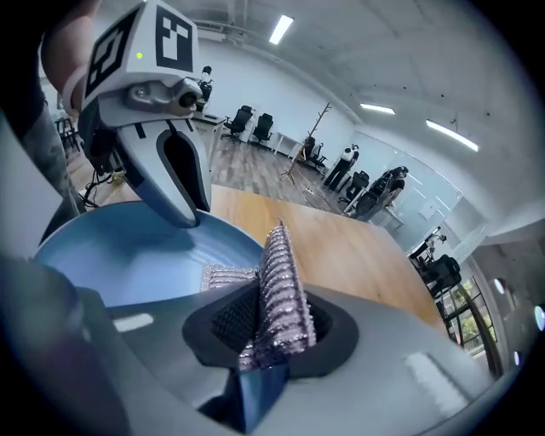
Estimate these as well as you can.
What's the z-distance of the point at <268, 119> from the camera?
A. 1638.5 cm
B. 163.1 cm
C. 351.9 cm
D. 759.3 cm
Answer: C
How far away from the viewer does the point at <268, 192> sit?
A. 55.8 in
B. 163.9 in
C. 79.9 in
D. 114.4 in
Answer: C
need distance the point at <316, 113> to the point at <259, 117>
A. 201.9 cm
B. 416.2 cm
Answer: A
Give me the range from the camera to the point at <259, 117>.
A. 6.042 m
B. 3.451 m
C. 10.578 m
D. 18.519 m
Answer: B
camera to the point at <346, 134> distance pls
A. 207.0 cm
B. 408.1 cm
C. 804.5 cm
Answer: B
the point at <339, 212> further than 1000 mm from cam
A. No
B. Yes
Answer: B
